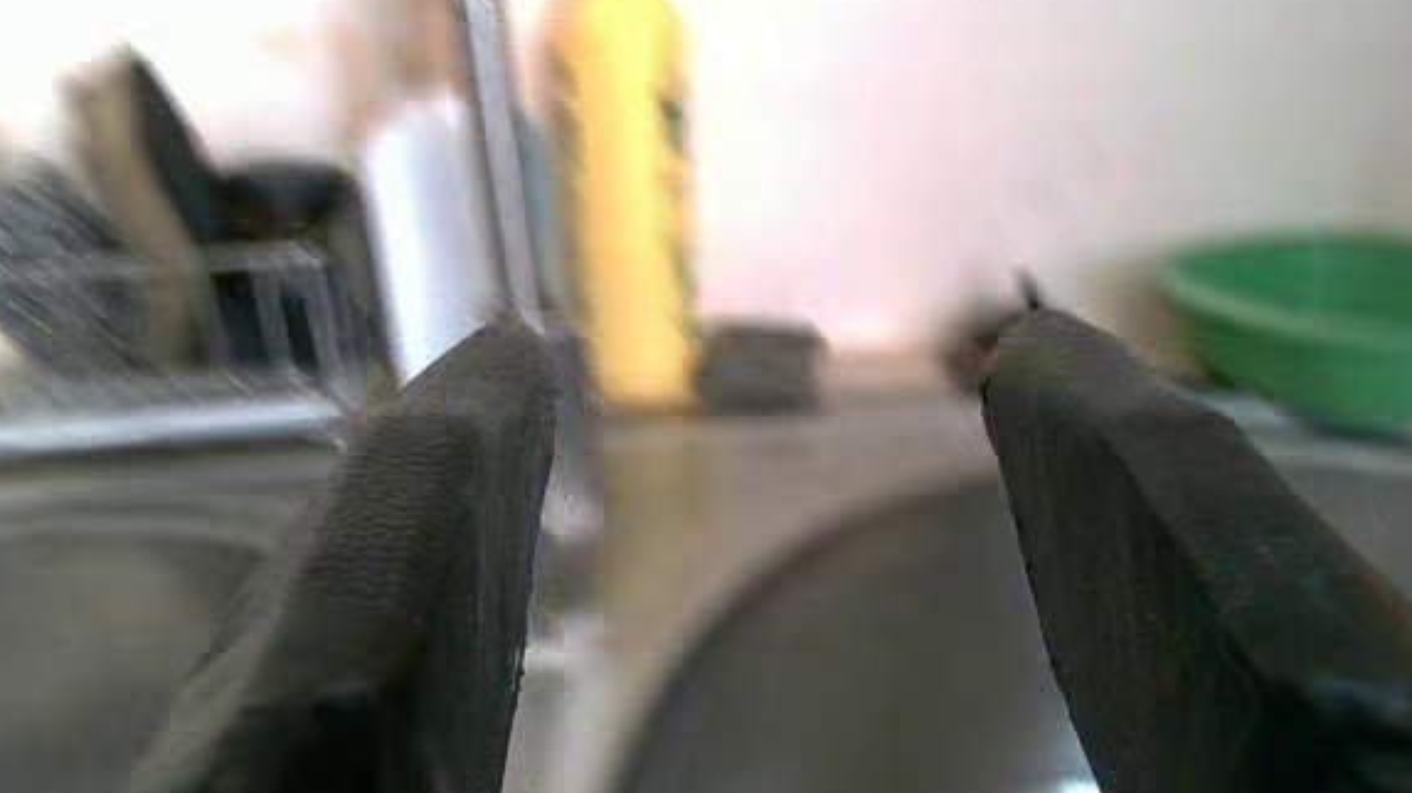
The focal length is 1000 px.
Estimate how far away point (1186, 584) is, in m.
0.061
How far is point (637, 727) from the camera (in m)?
0.251
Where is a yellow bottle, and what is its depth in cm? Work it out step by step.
Pixel: (622, 161)
Endpoints: (553, 149), (691, 153)
Size in pixels = √((691 - 553)² + (153 - 149)²) = 138 px
True size ≈ 5.7 cm
Distance from the camera = focal length · true size / size in pixels = 1000 · 5.7 / 138 = 41.3 cm
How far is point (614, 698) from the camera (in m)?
0.260
